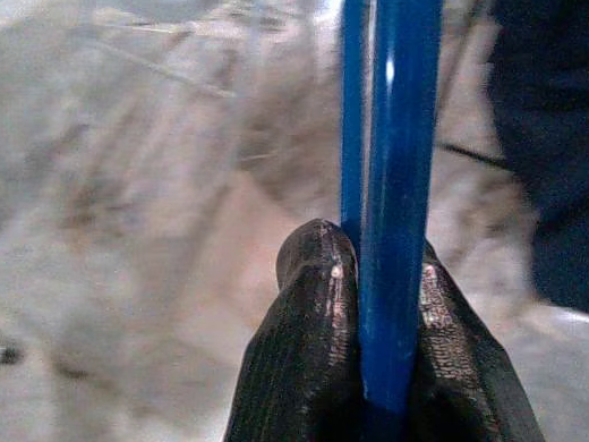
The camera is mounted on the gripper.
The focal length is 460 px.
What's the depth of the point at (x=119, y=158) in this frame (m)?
That's 1.023 meters.

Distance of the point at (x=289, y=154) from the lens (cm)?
101.9 centimeters or so.

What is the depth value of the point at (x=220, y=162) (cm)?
Depth: 101.0 centimeters.

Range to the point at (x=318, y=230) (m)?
Around 0.087 meters.

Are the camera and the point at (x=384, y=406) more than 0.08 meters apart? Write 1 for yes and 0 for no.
0

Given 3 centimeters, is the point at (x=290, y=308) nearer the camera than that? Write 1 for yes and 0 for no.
0

